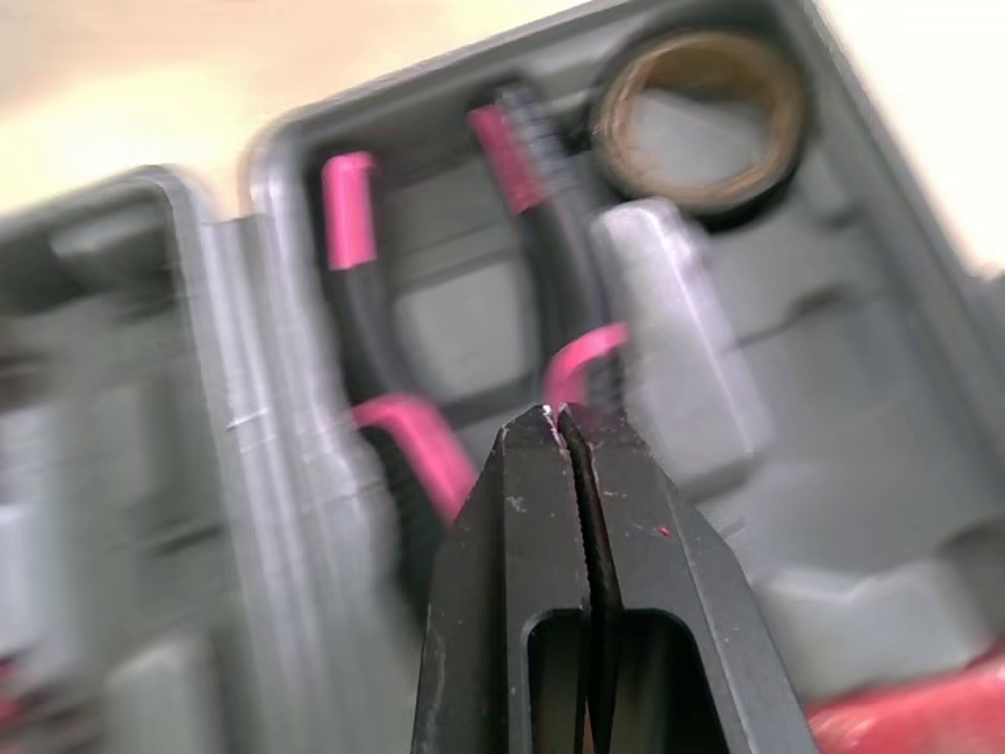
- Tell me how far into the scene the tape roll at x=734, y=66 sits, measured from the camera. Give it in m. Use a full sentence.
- The distance from the camera to the tape roll at x=734, y=66 is 0.129 m.
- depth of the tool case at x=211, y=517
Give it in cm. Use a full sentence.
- Seen from the camera, the tool case at x=211, y=517 lies at a depth of 12.3 cm.
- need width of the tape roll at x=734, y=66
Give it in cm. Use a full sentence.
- To fit around the tape roll at x=734, y=66, the fingers should spread 4.1 cm.
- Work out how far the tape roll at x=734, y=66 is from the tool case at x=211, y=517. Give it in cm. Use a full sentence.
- In the real scene, the tape roll at x=734, y=66 and the tool case at x=211, y=517 are separated by 14.3 cm, point to point.
